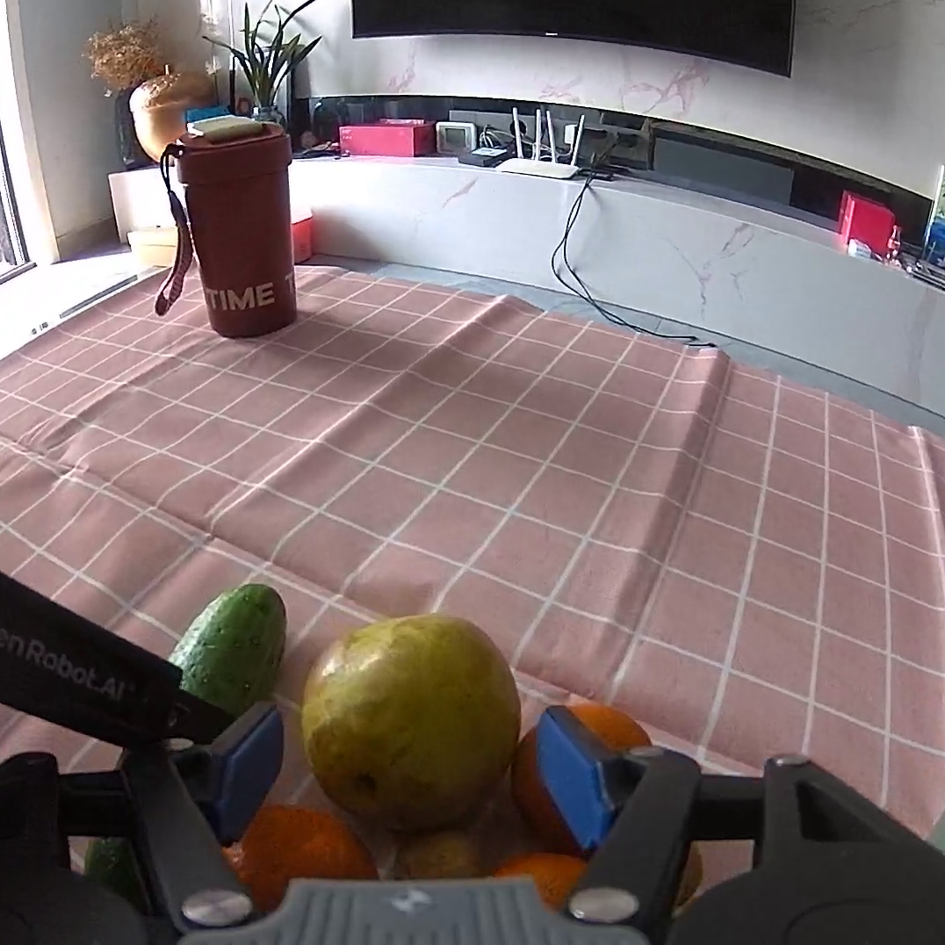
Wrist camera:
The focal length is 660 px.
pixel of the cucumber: (234, 651)
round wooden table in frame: No
